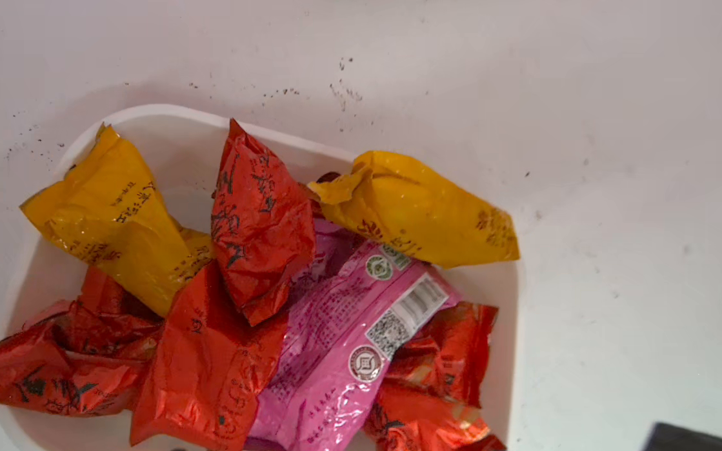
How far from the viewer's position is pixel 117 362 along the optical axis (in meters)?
0.19

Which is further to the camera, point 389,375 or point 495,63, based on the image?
point 495,63

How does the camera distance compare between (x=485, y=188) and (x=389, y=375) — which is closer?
(x=389, y=375)

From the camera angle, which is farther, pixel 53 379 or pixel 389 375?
pixel 389 375

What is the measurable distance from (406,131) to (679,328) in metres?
0.24

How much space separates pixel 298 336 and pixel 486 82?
0.24 m

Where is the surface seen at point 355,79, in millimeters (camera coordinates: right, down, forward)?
(-5, -101, 323)

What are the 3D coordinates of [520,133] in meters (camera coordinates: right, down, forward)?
(0.122, -0.067, 0.344)

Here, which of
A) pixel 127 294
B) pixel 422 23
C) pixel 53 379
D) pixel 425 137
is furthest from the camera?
pixel 422 23

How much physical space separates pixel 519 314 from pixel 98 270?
21.9cm

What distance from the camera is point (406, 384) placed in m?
0.23

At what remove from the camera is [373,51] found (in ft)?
1.09

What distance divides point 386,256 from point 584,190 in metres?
0.20

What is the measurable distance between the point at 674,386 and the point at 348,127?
0.949 ft

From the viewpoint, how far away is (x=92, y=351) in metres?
0.19

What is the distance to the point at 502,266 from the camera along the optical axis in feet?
0.80

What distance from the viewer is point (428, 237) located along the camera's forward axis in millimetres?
205

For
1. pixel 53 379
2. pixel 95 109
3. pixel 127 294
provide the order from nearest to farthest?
pixel 53 379, pixel 127 294, pixel 95 109

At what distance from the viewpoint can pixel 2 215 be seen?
24.5cm

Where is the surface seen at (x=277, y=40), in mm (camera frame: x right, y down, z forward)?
(-62, -127, 316)

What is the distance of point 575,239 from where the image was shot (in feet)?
1.09

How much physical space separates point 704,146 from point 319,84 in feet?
1.08

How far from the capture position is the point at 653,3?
41.4cm
